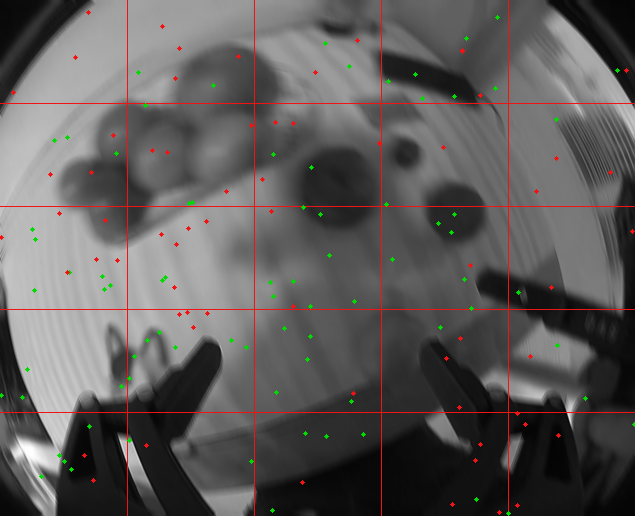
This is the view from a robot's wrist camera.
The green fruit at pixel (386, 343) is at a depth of 15.9 cm.
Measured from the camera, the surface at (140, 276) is 19.0 cm away.
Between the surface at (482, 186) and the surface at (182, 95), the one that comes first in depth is the surface at (182, 95).
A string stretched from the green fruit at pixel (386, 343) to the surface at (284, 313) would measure 8.6 cm.
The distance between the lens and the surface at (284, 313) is 19.7 cm.
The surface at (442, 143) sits 22.4 cm from the camera.
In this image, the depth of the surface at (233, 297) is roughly 19.5 cm.
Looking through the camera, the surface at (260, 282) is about 19.8 cm away.
